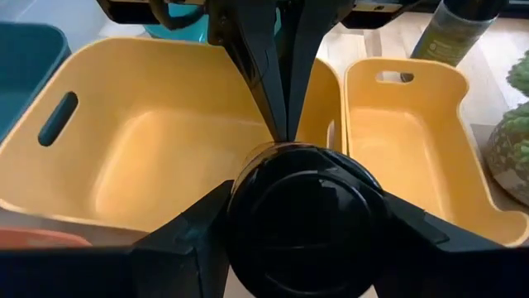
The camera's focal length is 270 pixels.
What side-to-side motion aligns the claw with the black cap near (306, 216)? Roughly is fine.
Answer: 1 millimeter to the right
